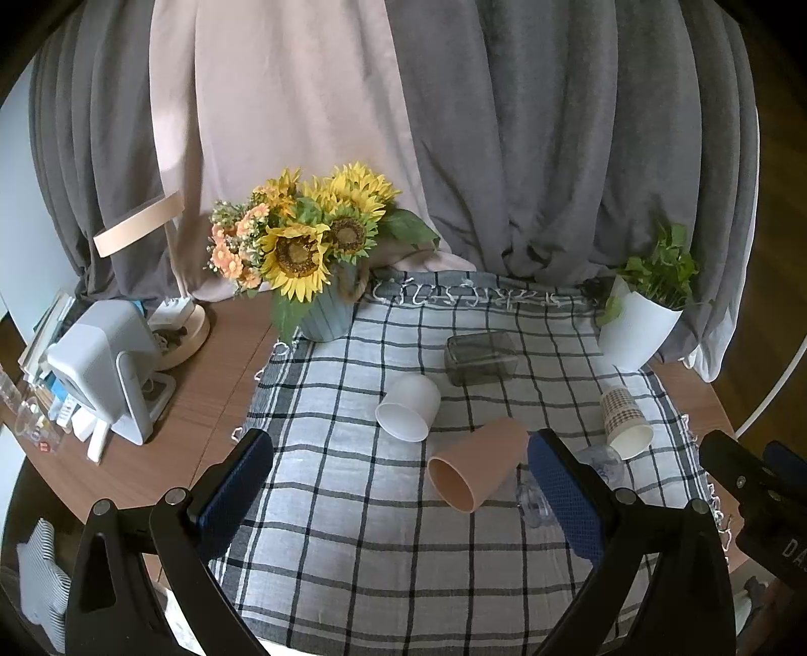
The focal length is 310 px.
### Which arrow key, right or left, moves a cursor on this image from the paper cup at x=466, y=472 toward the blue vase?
left

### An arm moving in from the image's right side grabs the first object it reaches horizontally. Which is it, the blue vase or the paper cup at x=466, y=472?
the paper cup

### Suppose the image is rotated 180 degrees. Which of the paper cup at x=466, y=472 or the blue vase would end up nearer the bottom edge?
the blue vase

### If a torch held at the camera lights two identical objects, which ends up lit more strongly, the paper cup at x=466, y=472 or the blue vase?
the paper cup

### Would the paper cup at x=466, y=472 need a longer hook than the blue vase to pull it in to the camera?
no

